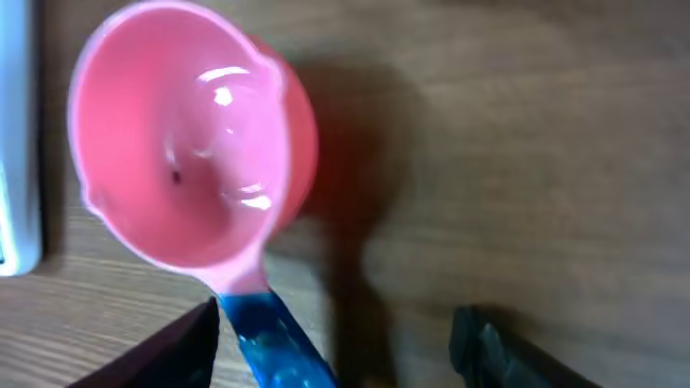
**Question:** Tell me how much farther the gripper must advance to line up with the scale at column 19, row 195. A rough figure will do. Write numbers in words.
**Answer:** eight centimetres

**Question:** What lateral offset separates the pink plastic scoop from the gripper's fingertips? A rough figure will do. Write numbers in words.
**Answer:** five centimetres to the left

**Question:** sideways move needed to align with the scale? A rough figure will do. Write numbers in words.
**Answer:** sixteen centimetres to the left

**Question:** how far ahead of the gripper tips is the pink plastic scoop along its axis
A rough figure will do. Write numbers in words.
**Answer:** five centimetres

